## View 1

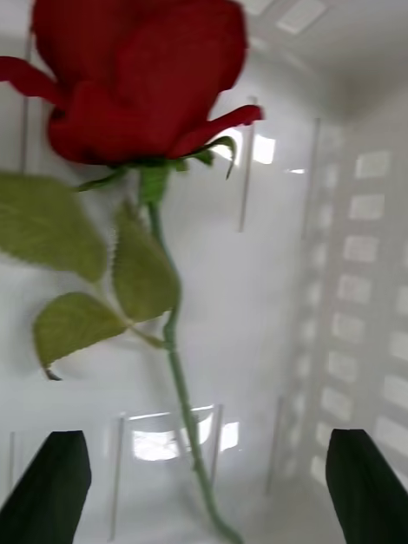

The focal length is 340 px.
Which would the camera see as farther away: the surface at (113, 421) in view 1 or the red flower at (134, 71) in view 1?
The surface at (113, 421) in view 1.
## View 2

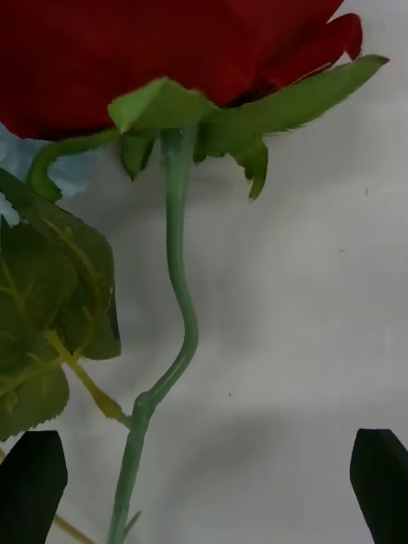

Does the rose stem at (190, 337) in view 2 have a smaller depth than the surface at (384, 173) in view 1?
Yep.
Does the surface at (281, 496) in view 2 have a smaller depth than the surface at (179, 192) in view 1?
Yep.
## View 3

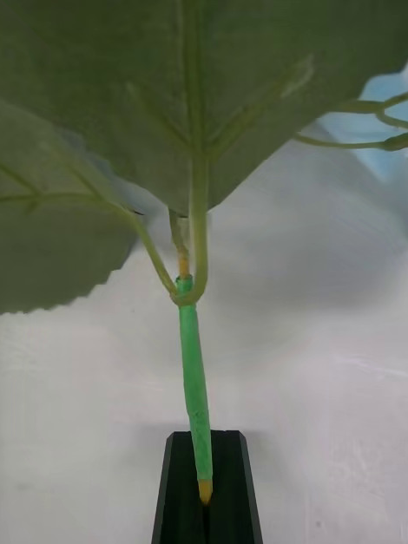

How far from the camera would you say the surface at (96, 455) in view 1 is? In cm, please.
17.5cm.
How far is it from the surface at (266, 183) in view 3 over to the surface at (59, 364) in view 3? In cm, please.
9.1cm.
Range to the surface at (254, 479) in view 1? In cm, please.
22.6cm.
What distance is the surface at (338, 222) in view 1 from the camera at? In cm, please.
22.0cm.
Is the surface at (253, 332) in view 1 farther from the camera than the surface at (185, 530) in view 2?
Yep.
